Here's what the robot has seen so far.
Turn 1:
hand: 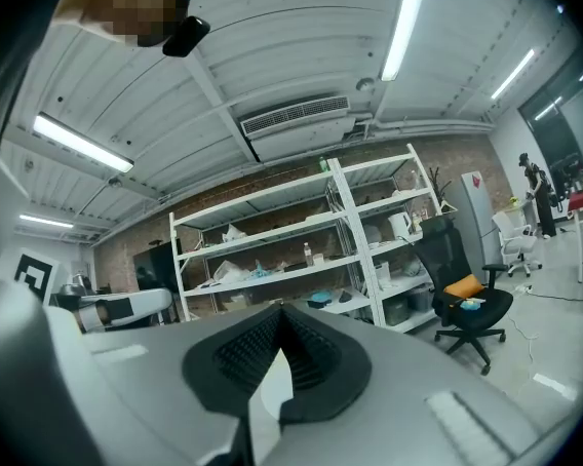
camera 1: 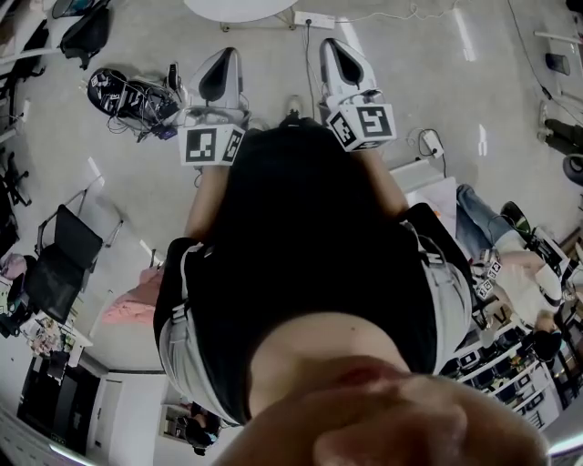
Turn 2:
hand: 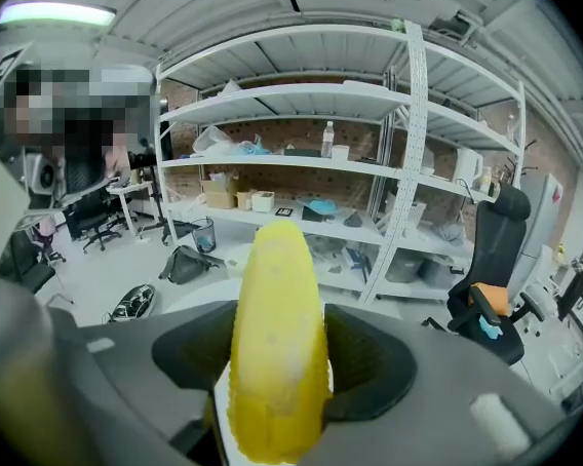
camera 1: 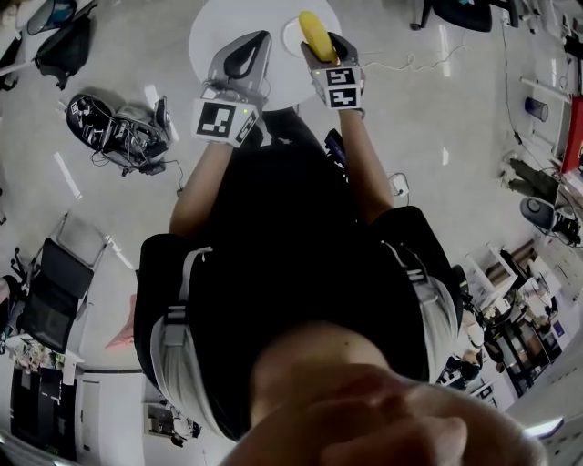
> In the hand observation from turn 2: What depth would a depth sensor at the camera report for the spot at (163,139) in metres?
1.08 m, roughly.
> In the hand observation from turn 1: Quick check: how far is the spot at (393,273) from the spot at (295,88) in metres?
~2.39 m
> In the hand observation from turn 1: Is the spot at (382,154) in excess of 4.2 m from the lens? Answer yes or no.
No.
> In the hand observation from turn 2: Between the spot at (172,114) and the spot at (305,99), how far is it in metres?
I'd say 1.05 m.
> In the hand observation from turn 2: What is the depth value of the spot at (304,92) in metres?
The spot at (304,92) sits about 0.64 m away.
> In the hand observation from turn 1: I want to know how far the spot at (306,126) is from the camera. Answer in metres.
Depth: 1.56 m.
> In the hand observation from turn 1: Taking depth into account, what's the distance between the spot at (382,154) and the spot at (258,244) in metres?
Around 2.25 m, point to point.
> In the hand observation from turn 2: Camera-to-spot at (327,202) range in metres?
I'd say 1.06 m.
